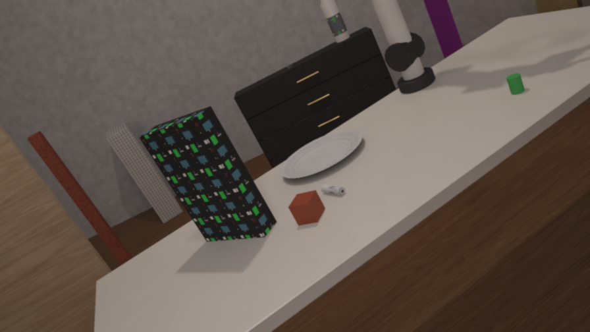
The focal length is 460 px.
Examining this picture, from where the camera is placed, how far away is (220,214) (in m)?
1.01

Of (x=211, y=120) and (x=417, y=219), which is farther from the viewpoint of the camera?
(x=211, y=120)

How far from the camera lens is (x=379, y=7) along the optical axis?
1283 mm

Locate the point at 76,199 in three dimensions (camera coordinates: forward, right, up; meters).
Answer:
(2.531, -1.198, -0.182)

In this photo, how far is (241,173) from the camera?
3.157 feet

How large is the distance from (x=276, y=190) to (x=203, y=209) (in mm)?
217

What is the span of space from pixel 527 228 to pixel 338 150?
99.7 centimetres

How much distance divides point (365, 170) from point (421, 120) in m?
0.23

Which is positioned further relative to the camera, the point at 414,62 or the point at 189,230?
the point at 414,62

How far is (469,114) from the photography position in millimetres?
1050

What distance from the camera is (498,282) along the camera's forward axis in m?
1.60

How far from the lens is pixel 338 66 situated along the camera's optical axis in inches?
106.96

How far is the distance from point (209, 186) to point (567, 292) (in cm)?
118.4

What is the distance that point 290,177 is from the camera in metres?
1.16

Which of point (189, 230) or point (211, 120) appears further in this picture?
point (189, 230)

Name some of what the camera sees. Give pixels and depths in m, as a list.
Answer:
- cube (307, 207): 0.926 m
- box (209, 177): 0.964 m
- battery (333, 190): 0.997 m
- cylinder (515, 83): 1.015 m

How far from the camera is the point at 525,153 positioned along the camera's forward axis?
2.23 meters

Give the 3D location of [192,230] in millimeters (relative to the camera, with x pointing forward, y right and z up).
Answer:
(1207, -267, -169)
